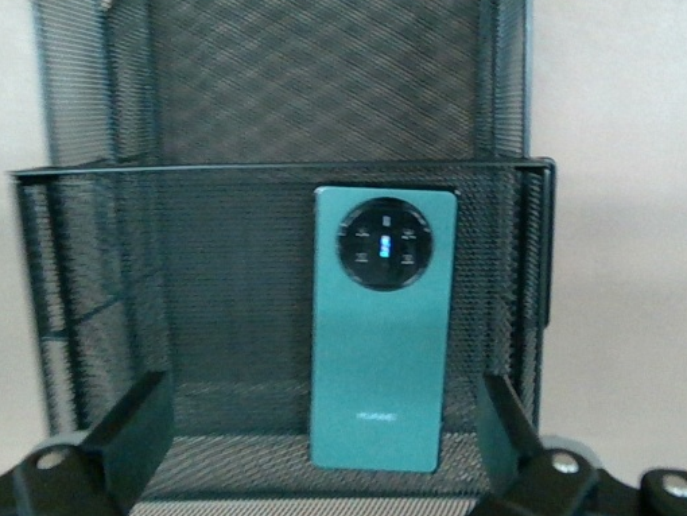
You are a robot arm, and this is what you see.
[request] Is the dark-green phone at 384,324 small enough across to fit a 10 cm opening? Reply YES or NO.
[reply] YES
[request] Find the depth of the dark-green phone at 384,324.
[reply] I'd say 0.265 m.
